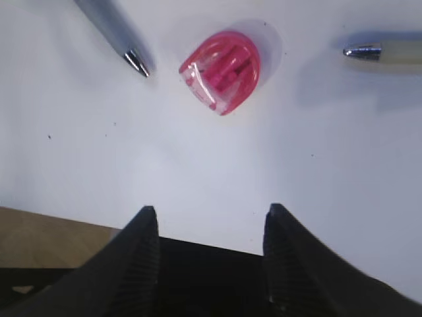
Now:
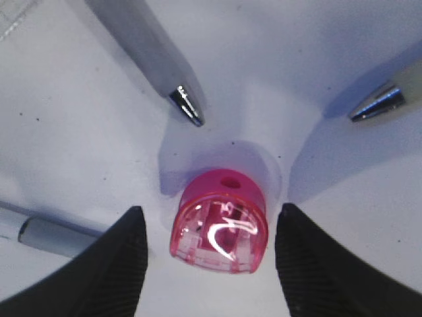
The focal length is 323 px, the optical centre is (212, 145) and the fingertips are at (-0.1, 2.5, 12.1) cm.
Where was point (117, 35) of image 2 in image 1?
out of view
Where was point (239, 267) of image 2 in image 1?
[216, 107]
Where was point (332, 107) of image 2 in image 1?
[337, 40]
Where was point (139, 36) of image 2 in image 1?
out of view
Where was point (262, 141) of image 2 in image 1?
[282, 35]
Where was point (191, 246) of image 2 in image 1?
[193, 76]
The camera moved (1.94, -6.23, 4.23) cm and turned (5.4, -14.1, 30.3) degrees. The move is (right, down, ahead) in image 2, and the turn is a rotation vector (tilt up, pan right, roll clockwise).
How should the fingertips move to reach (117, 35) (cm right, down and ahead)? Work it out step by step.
Same point in image 1: out of view, so can't triangulate
Estimated depth: about 10.4 cm
Right of the camera = (x - centre x) * depth / focal length = (117 - 212) * 10.4 / 323 = -3.1 cm
Down from the camera = (y - centre y) * depth / focal length = (35 - 145) * 10.4 / 323 = -3.5 cm
Offset = (right, down, depth) - fingertips = (-3.1, -3.5, 10.4) - (-0.1, 2.5, 12.1) = (-3.0, -6.0, -1.7) cm
Between the fingers? no
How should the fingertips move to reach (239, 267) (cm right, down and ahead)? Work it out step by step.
Same point in image 1: (216, 107)
Lens distortion: small
Without the rotation = (216, 107) rotated by (-5.4, 14.1, -30.3) degrees = (281, 118)
Disparity in y = 118 - 267 = -149 px
Pixels from centre = 118 - 145 = -27 px
Depth = (focal length * move down - pixels from centre * move ahead) / disparity = (323 * (-6.23) - (-27) * 4.23) / (-149) = (-2012.29 - (-114.21)) / (-149) = -1898.08 / (-149) = 12.7 cm
Right of the camera = (x - centre x) * depth / focal length = (239 - 212) * 12.7 / 323 = 1.1 cm
Down from the camera = (y - centre y) * depth / focal length = (267 - 145) * 12.7 / 323 = 4.8 cm
Offset = (right, down, depth) - fingertips = (1.1, 4.8, 12.7) - (-0.1, 2.5, 12.1) = (1.2, 2.3, 0.6) cm
Between the fingers? no
